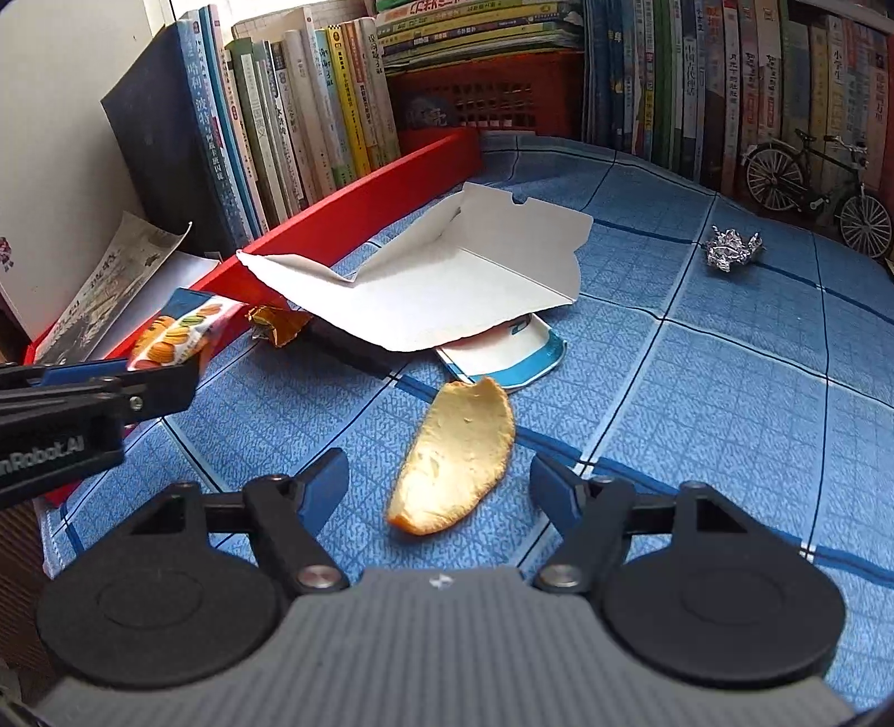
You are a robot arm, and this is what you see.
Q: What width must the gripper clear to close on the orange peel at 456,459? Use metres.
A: 0.039 m
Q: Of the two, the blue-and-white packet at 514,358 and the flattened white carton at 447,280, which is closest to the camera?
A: the blue-and-white packet
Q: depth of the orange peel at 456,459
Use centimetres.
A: 16.0 cm
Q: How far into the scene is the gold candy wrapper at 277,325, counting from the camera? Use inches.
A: 9.2 in
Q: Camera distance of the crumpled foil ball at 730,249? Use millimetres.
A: 240 mm
